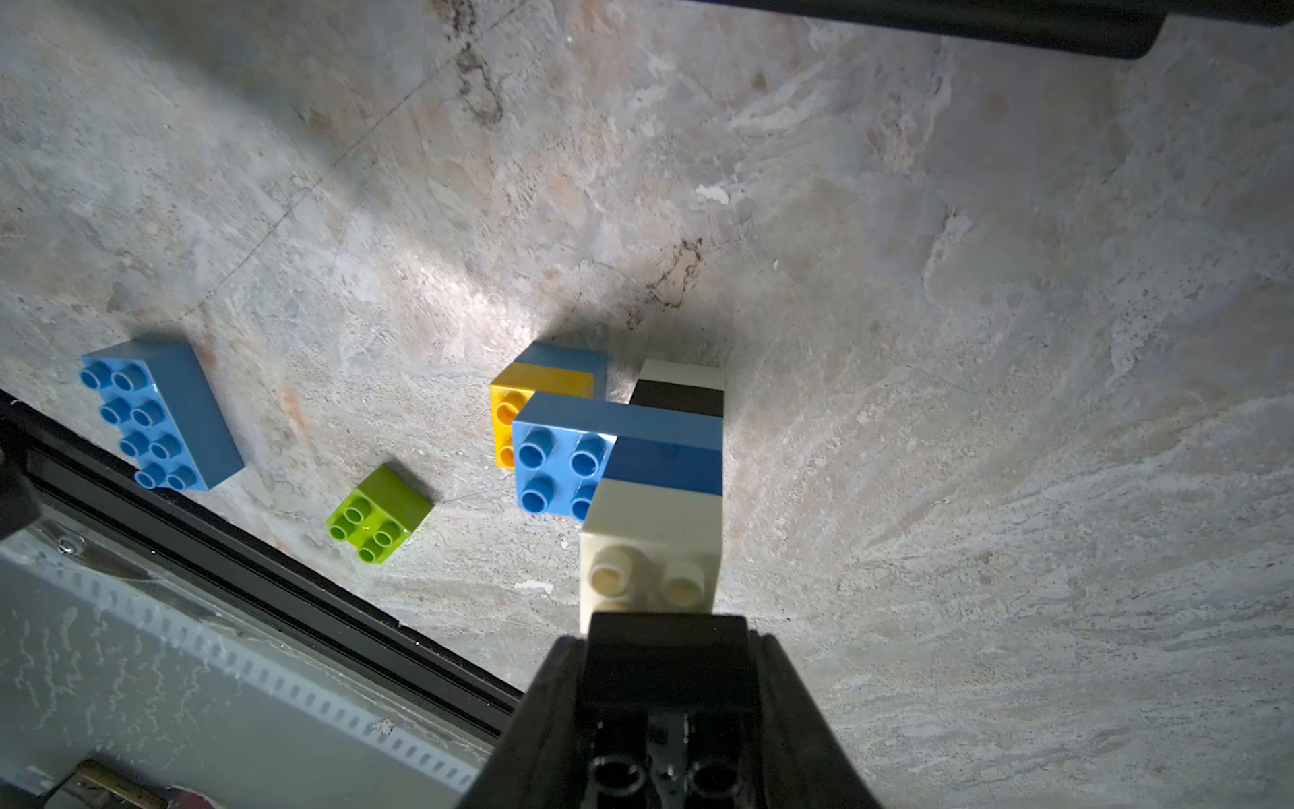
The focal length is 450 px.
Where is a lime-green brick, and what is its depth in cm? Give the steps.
Location: (384, 510)
Edges: (352, 493), (404, 540)
Apparent size = √((404 − 352)² + (540 − 493)²) = 70 px
True size ≈ 3.1 cm
Distance from the camera = focal length × true size / apparent size = 450 × 3.1 / 70 = 19.9 cm
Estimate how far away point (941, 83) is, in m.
0.141
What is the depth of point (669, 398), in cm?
15.9
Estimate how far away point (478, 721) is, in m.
0.320
